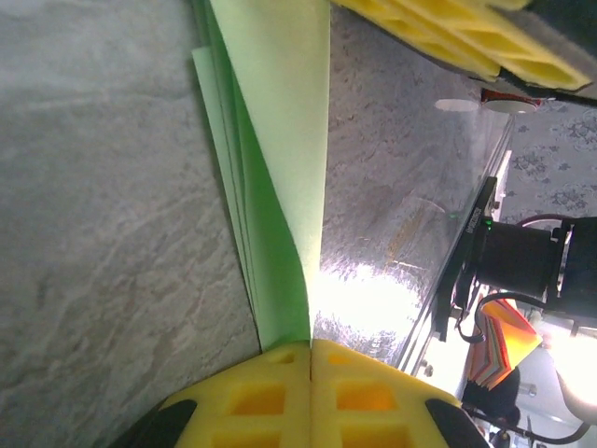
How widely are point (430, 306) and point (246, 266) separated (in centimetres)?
22.4

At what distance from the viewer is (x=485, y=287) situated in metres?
0.405

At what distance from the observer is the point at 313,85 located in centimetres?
7.9

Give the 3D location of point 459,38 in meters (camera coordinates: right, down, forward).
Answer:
(0.027, -0.032, 0.062)

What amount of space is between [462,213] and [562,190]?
0.386 metres

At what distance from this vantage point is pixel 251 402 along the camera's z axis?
2.84 inches

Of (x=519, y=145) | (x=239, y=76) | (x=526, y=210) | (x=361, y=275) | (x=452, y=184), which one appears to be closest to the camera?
(x=239, y=76)

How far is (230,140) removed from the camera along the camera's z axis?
2.59 inches

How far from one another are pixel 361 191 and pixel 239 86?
2.59 inches

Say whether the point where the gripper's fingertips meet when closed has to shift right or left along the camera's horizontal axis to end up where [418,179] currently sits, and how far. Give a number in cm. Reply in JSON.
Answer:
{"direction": "right", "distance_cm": 5.4}

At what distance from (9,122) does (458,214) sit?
0.970ft

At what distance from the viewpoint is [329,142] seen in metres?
0.096

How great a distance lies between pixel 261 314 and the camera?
8.4cm

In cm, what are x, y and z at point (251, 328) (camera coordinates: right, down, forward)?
(-1.2, 2.3, 8.3)

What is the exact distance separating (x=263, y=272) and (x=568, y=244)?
31.6 centimetres

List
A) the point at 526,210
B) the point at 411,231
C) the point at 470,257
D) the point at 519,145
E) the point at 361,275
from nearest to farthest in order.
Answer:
the point at 361,275 < the point at 411,231 < the point at 470,257 < the point at 519,145 < the point at 526,210

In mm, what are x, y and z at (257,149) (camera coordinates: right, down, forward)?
(-9, -14, 70)

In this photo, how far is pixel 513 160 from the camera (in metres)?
0.587

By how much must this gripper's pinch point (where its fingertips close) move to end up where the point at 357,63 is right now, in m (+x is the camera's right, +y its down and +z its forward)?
(0.014, -0.080, 0.008)

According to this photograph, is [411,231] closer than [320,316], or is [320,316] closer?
[320,316]

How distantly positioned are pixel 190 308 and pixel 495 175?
0.495m

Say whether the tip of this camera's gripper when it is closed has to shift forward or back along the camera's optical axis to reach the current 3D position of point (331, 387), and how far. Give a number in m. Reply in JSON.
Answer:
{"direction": "back", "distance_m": 0.025}

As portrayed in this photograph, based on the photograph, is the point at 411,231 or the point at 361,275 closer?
the point at 361,275

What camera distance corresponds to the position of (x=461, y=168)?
26.3cm

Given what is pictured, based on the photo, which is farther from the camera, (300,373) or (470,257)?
(470,257)

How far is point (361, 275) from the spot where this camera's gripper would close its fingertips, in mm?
50

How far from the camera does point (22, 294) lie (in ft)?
0.140
